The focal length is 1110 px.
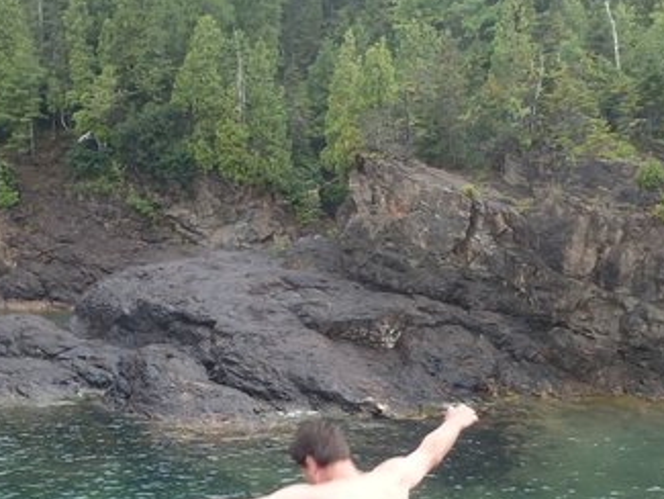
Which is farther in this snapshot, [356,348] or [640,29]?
[640,29]

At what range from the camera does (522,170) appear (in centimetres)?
4005

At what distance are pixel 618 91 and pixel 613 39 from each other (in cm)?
425

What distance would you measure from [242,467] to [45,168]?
3772 cm

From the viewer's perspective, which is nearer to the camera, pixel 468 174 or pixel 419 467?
pixel 419 467

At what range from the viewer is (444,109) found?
140 ft

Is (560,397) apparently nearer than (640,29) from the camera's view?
Yes

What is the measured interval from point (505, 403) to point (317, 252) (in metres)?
11.8

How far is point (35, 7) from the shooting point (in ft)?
212

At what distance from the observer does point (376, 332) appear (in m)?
36.3

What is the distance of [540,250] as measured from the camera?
37.1 metres

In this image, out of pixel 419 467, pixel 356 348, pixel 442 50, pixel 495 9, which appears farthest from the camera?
pixel 495 9

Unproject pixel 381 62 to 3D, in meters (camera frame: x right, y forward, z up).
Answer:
(2.27, 50.58, 8.34)

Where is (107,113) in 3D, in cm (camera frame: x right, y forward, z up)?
(-1138, 5961, 691)

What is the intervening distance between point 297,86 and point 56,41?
42.2 ft

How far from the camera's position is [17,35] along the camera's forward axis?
198 ft

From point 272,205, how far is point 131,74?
9.75 metres

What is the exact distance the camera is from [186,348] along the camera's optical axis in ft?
118

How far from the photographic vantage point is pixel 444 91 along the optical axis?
42598 mm

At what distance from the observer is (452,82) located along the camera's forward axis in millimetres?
42516

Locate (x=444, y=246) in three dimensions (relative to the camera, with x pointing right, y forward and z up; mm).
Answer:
(3881, 38165, 101)

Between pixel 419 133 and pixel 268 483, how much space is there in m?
20.3

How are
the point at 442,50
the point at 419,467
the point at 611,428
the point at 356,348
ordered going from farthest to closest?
the point at 442,50 > the point at 356,348 > the point at 611,428 > the point at 419,467
